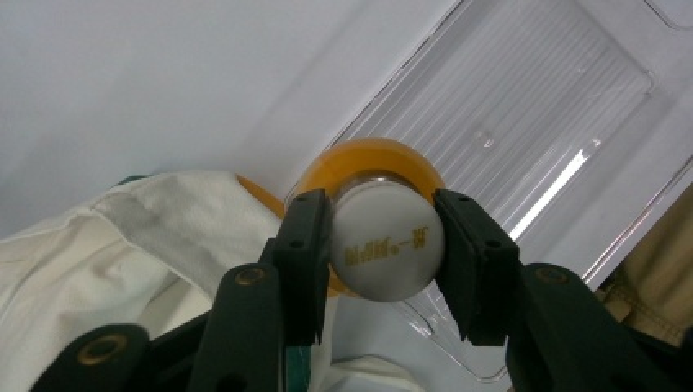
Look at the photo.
depth of the white cap at (388, 237)
Roughly is fine.
around 9 cm
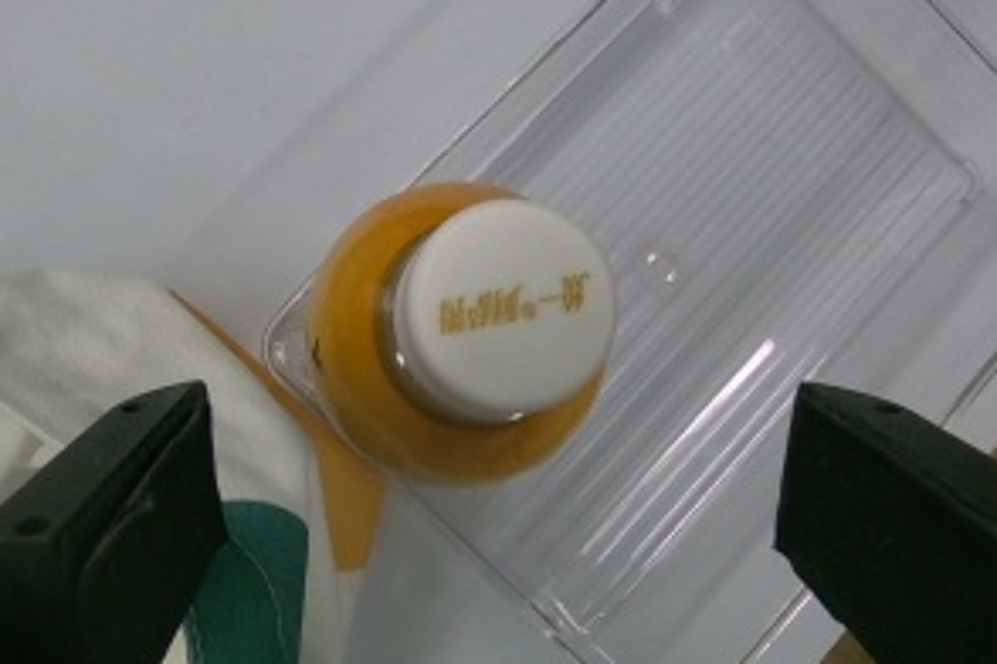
depth of the white cap at (506, 282)
Roughly is fine.
around 10 cm
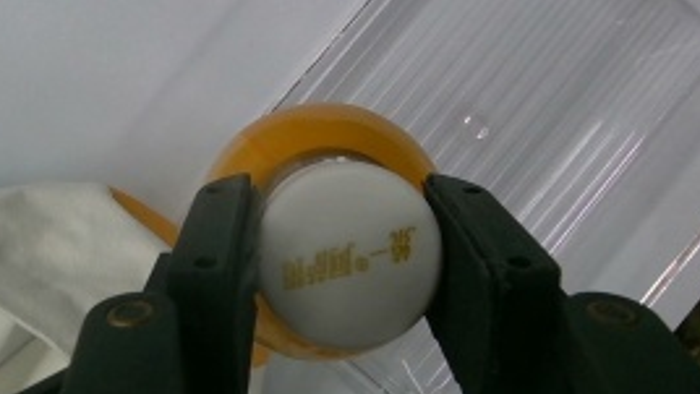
depth of the white cap at (351, 243)
Roughly is fine.
around 9 cm
